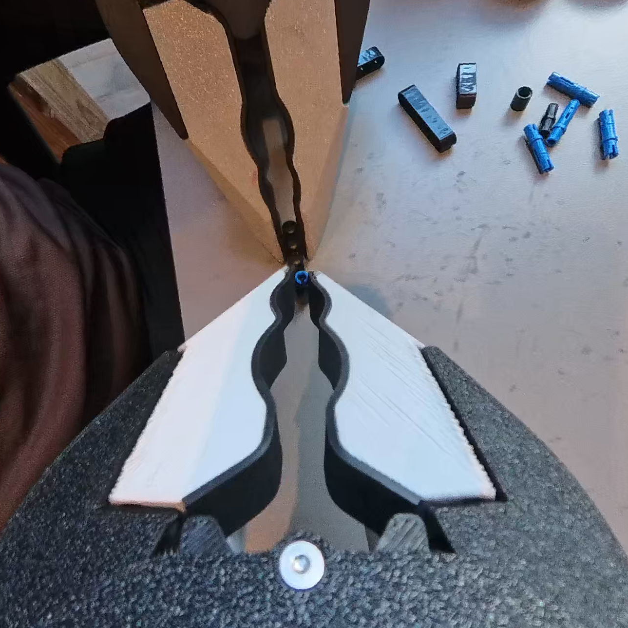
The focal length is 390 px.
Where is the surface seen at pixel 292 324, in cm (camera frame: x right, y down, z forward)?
(-1.1, 0.5, 17.8)

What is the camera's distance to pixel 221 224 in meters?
0.197

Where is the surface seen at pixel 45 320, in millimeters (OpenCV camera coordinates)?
(-146, 4, 208)

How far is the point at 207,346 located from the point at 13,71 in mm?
375

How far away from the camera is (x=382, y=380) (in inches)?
3.45

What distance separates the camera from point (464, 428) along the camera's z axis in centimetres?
7.7

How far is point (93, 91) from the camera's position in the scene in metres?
1.152

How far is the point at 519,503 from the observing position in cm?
6.4

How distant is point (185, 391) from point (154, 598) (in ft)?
0.133

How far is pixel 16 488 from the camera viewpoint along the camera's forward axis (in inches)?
7.21

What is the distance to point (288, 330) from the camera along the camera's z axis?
177 millimetres

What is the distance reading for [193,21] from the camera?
13.1cm

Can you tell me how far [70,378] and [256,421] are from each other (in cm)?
17.8

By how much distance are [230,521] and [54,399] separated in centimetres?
17.7

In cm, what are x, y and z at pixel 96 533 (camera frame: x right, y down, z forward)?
(-3.3, 3.3, 5.8)

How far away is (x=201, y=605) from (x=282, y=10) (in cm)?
16.2

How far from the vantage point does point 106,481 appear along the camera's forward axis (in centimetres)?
6.5

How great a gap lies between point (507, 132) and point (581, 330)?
0.323 feet
